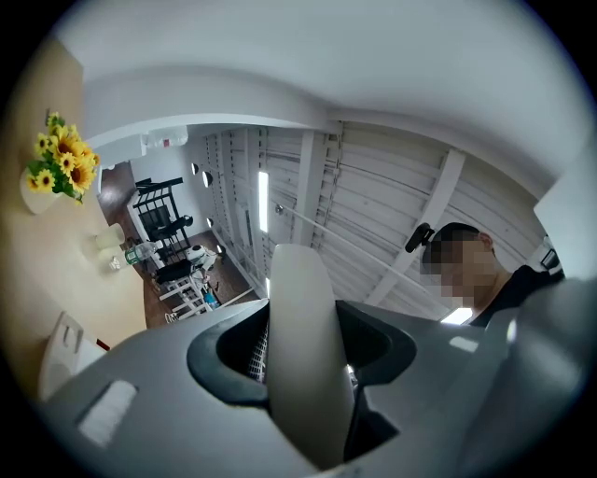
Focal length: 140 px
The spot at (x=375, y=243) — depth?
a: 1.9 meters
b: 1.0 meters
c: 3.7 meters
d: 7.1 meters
a
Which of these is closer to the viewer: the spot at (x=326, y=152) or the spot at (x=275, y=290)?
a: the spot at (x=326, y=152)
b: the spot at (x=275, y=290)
b
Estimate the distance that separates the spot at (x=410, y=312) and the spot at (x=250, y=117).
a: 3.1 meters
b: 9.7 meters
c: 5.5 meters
a
